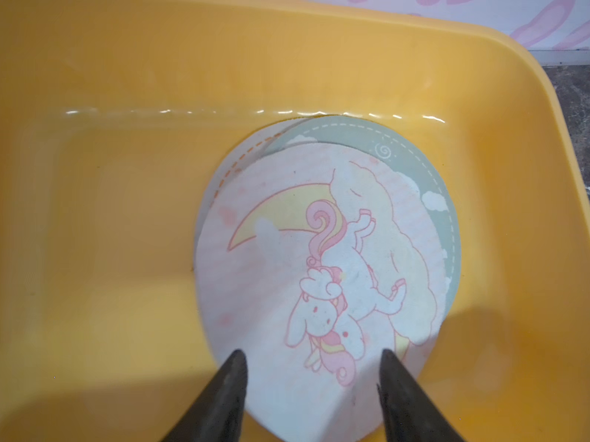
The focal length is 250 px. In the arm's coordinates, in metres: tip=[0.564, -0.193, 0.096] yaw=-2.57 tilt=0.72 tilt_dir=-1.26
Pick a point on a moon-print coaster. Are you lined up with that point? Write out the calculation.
Moon-print coaster: pixel (321, 272)
Going straight down, the gripper lands at: (288, 329)
Offset right in the image ≈ 0.021 m
Offset up in the image ≈ 0.034 m
Image right, in the arm's axes = (cos(yaw), sin(yaw)) = (cos(-2.57), sin(-2.57)) = (-0.841, -0.541)
Image up, in the arm's axes = (-sin(yaw), cos(yaw)) = (0.541, -0.841)
Move = offset right × image right + offset up × image up = 0.021 × (-0.841, -0.541) + 0.034 × (0.541, -0.841) = (0.001, -0.040) m
Goal = tip + move = (0.564, -0.193) + (0.001, -0.040) = (0.565, -0.233) m
Distance to move = √(0.001² + (-0.040)²) = 0.040 m
Lined up (within 0.02 m)? 0.040 ≥ 0.02, so no
